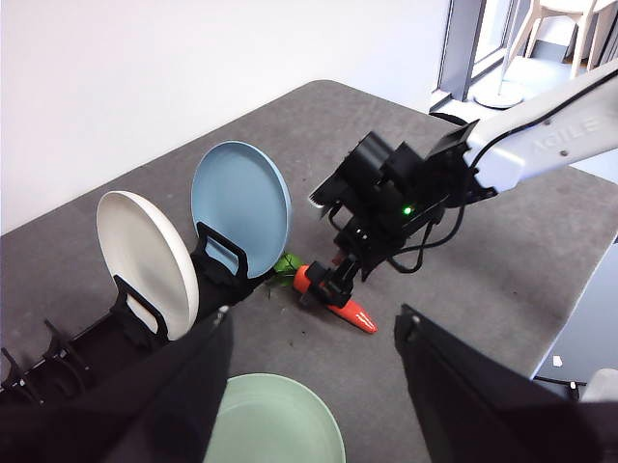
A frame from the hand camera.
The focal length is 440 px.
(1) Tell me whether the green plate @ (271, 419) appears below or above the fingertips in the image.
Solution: The green plate @ (271, 419) appears below the fingertips in the image.
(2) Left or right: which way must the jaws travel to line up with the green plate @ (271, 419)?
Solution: Left, that's it.
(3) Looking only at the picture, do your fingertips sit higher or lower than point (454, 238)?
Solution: In the picture, the fingertips appear lower than point (454, 238).
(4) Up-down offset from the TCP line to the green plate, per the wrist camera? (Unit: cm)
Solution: Just 31.1 cm down.
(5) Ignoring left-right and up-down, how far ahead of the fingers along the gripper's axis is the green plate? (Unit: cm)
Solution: 29.7 cm or so.
